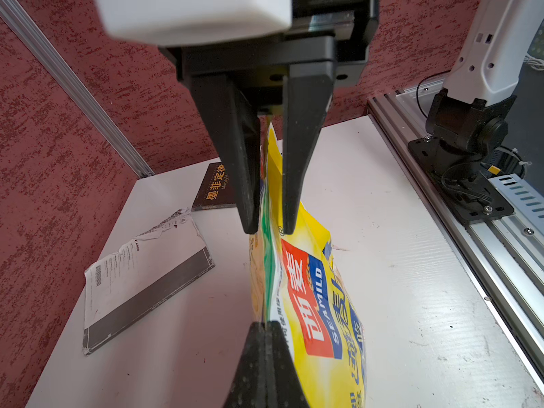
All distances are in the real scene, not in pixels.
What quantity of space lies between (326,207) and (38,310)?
581mm

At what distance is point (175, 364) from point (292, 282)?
30.8cm

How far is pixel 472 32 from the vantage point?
0.921 feet

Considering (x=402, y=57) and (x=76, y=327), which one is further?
(x=402, y=57)

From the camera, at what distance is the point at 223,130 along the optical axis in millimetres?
115

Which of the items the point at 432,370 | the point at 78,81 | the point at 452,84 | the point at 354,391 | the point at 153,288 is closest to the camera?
the point at 354,391

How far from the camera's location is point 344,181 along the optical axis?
0.485 metres

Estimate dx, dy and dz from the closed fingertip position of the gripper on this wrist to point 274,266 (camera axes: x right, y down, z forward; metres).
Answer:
(0.004, -0.018, 0.029)

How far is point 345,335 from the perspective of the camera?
19.0 centimetres

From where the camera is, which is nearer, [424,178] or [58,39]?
[424,178]

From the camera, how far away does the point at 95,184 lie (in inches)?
23.26

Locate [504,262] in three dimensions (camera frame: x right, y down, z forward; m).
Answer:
(0.316, 0.075, 0.321)

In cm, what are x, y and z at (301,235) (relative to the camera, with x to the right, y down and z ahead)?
(2.4, 2.4, 19.2)

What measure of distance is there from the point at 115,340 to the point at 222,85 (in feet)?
1.551

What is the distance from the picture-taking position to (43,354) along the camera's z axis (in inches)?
16.45

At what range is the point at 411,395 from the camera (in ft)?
0.866

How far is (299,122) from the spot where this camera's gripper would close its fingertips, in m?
0.088

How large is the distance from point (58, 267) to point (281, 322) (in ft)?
1.907

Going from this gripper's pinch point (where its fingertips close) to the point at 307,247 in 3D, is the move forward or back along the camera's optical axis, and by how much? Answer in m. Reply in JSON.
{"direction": "forward", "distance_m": 0.098}

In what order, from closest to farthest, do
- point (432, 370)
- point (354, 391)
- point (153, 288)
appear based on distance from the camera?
1. point (354, 391)
2. point (432, 370)
3. point (153, 288)

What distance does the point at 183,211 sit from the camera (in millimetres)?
526

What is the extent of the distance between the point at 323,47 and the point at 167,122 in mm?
670

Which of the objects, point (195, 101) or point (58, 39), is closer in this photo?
point (195, 101)

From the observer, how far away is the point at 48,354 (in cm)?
42.7

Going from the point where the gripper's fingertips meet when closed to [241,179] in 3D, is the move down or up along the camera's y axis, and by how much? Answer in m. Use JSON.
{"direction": "up", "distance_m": 0.062}

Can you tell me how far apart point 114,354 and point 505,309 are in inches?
22.70

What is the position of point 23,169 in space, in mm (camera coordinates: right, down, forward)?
(-494, -64, 439)
